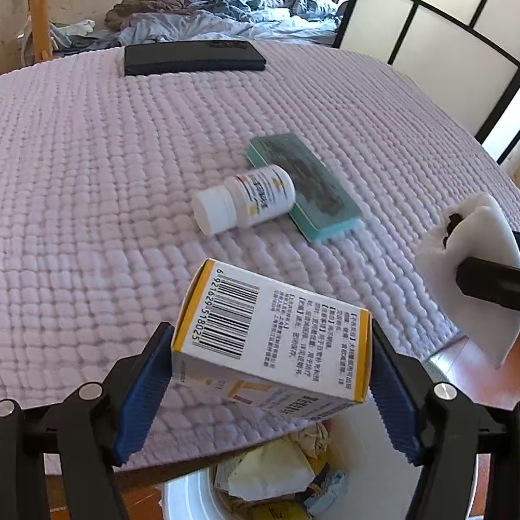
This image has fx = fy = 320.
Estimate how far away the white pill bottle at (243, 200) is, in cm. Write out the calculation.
Real size ≈ 3.1 cm
Edges: (235, 174), (252, 225)
Size in pixels = √((252 − 235)² + (225 − 174)²) = 54 px
Depth = focal length × real size / size in pixels = 320 × 3.1 / 54 = 18.4 cm
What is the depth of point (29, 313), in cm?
13.7
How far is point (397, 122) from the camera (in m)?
0.333
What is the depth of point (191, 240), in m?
0.188
